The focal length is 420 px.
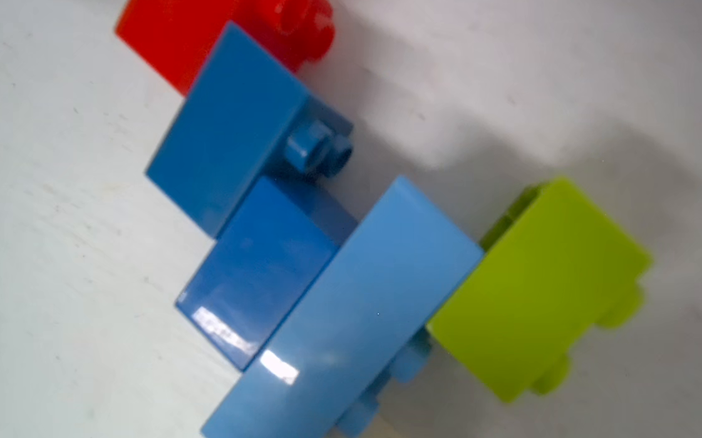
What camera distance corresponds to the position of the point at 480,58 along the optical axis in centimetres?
9.7

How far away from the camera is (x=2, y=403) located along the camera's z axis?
0.133 metres

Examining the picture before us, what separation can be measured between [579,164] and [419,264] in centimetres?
4.6

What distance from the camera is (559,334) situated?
0.235 feet

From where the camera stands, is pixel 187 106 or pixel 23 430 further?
pixel 23 430

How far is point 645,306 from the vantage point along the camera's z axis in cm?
9.2

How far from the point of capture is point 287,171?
0.290 ft

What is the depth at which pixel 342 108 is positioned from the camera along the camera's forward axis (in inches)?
4.10

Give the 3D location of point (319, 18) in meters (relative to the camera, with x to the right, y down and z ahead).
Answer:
(-0.007, -0.039, 0.096)

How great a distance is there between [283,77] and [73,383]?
11.3 cm

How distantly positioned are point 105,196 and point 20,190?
29 mm

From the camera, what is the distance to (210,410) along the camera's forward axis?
0.117 m

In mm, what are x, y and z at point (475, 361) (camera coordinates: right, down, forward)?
(23, 24, 74)

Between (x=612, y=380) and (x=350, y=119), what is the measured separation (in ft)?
0.275

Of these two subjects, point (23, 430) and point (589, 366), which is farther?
point (23, 430)

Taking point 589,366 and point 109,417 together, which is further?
point 109,417

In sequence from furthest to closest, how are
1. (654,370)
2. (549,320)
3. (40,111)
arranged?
1. (40,111)
2. (654,370)
3. (549,320)

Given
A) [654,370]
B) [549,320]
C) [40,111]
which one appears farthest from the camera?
[40,111]

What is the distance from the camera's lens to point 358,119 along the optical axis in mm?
103

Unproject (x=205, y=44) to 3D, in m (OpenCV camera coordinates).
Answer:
(-0.028, -0.031, 0.087)

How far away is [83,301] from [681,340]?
0.514 feet

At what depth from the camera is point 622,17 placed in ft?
0.299

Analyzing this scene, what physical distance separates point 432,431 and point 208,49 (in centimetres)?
9.7
